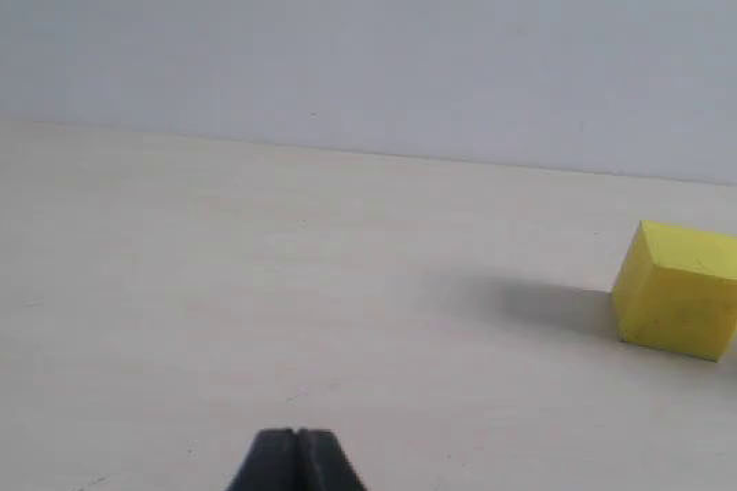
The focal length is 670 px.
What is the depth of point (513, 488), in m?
0.340
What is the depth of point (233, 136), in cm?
67.5
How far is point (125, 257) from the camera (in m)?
0.489
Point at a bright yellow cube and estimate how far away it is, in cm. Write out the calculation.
Position in the image: (674, 295)
Endpoints: (666, 348), (690, 229)
Size in pixels = √((690 − 666)² + (348 − 229)²) = 121 px
Actual size ≈ 8.0 cm
Depth = focal length × actual size / size in pixels = 670 × 8.0 / 121 = 44.3 cm
